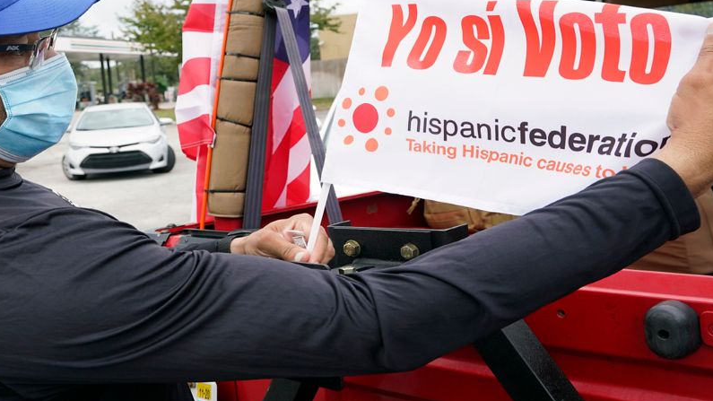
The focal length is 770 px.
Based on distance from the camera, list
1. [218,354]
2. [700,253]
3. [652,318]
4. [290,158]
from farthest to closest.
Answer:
[290,158], [700,253], [652,318], [218,354]

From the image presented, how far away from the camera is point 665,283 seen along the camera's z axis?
1505 mm

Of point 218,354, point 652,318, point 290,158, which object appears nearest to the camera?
point 218,354

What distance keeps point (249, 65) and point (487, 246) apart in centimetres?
155

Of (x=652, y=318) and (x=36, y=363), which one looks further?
(x=652, y=318)

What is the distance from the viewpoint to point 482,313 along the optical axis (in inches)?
46.4

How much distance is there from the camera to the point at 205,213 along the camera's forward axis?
2.70m

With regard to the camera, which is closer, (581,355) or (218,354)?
(218,354)

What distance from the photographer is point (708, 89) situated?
128 cm

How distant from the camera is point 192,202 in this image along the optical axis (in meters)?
12.2

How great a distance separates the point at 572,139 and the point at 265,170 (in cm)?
139

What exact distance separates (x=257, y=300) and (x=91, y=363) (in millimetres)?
275

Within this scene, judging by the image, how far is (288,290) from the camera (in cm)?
121

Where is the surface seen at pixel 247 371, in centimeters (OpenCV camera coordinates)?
(-17, 27, 121)

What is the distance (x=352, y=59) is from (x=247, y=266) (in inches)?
24.0

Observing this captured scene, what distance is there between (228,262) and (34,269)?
304 millimetres

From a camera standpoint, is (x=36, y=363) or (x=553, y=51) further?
(x=553, y=51)

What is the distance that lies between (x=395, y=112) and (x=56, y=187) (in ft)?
48.4

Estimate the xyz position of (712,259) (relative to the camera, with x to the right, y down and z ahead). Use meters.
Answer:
(1.21, 0.20, 2.63)

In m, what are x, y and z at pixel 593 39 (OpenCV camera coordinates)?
(0.45, -0.31, 1.46)

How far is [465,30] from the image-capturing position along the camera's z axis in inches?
61.8

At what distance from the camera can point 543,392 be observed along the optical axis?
4.70 feet

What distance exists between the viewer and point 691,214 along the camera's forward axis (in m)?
1.20
